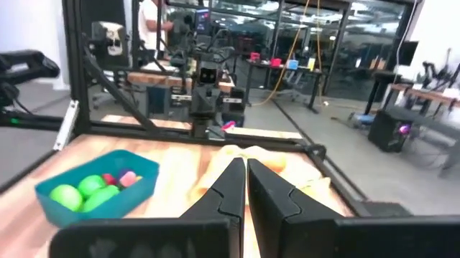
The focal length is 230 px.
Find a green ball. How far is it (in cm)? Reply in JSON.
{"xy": [65, 194], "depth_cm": 39.4}
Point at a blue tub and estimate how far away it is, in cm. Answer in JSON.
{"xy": [118, 160], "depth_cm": 53.3}
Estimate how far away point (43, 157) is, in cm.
57.2
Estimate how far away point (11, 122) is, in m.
0.693
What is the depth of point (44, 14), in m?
3.278
